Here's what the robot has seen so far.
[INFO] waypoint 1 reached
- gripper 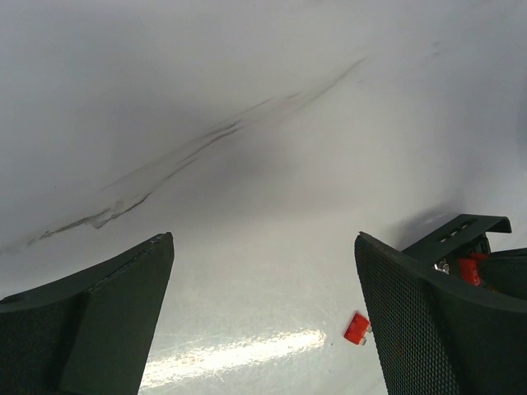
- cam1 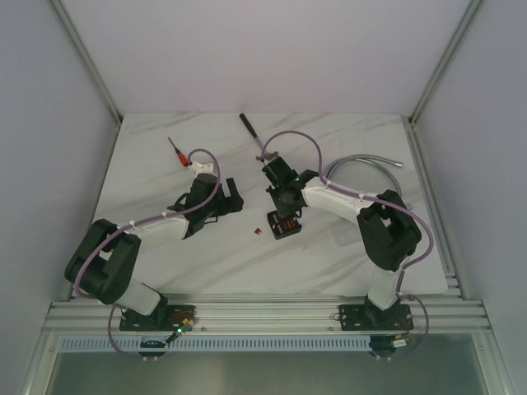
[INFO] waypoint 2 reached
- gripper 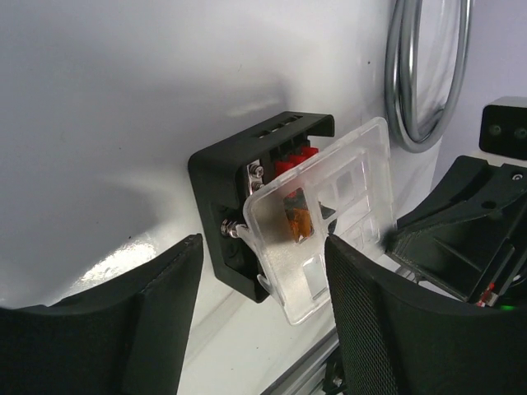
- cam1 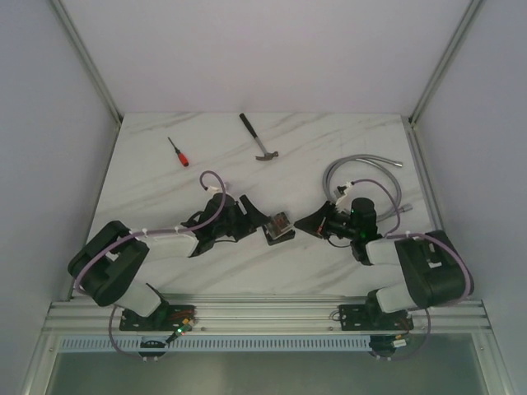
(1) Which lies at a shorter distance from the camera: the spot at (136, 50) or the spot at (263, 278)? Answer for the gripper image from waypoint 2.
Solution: The spot at (136, 50) is closer to the camera.
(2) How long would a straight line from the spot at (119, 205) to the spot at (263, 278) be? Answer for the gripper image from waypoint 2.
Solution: 8.0 cm or so.
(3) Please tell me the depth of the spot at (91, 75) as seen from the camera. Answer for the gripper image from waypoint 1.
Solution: About 15.9 cm.
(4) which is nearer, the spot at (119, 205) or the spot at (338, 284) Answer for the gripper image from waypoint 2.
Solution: The nearer one is the spot at (338, 284).
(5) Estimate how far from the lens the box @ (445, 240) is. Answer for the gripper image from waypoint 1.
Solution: 23.0 cm or so.
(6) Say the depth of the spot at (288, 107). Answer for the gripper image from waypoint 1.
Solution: Maybe 20.0 cm.
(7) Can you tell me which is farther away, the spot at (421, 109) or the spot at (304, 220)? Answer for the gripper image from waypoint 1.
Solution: The farther one is the spot at (421, 109).
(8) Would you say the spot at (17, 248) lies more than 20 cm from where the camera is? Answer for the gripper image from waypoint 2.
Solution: no
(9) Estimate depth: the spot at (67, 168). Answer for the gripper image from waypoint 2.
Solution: Looks like 11.9 cm.
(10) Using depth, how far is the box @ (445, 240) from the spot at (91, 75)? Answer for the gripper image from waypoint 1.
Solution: Estimated: 24.6 cm.
